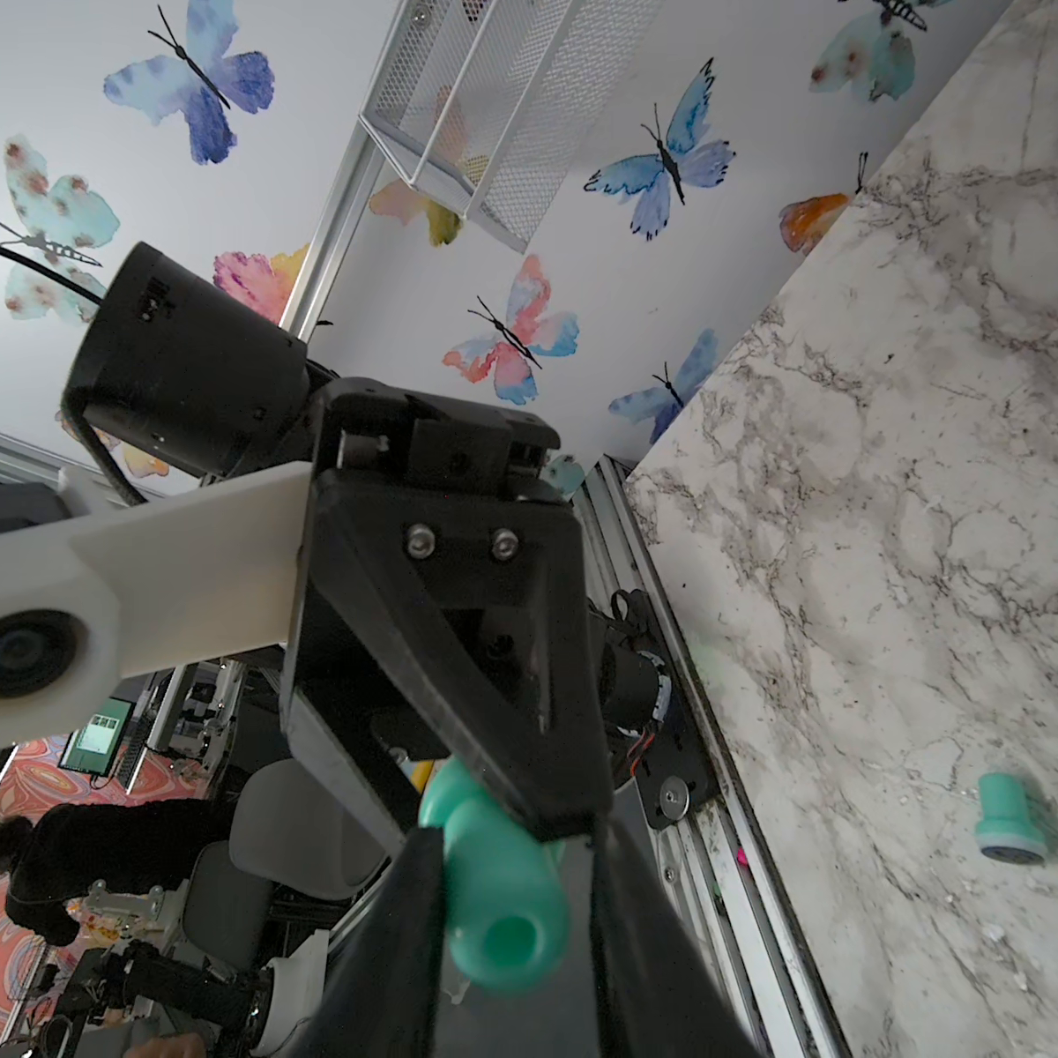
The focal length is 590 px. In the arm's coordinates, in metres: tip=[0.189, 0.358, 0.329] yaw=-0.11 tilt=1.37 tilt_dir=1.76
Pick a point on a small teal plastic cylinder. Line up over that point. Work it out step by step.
Small teal plastic cylinder: at (507, 901)
Where the gripper would land: (506, 863)
Error right in the picture ≈ 0.010 m
Error up in the picture ≈ -0.008 m
Picture right, in the arm's axes = (cos(yaw), sin(yaw)) = (cos(-0.11), sin(-0.11)) = (0.994, -0.110)
Picture up, in the arm's axes = (-sin(yaw), cos(yaw)) = (0.110, 0.994)
Move = error right × picture right + error up × picture up = 0.010 × (0.994, -0.110) + (-0.008) × (0.110, 0.994) = (0.009, -0.009) m
New position = tip + move = (0.189, 0.358) + (0.009, -0.009) = (0.198, 0.349) m
Distance to move = √(0.009² + (-0.009)²) = 0.013 m
Already lined up (within 0.02 m)? 0.013 < 0.02, so yes
